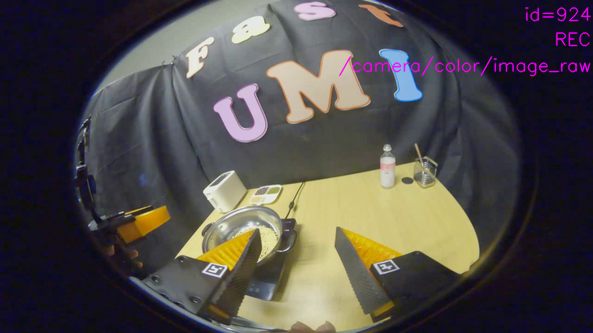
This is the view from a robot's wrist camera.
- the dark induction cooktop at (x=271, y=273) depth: 285 mm
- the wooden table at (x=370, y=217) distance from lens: 431 mm
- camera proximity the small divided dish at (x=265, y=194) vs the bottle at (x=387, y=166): The bottle
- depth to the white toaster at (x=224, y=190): 646 mm
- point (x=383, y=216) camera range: 414 mm
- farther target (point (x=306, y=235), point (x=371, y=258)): Point (x=306, y=235)
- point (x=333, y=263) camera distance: 315 mm
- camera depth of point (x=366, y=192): 560 mm
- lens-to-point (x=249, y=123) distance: 629 mm
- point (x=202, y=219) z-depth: 807 mm
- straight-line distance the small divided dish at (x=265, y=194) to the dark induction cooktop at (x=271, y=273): 486 mm
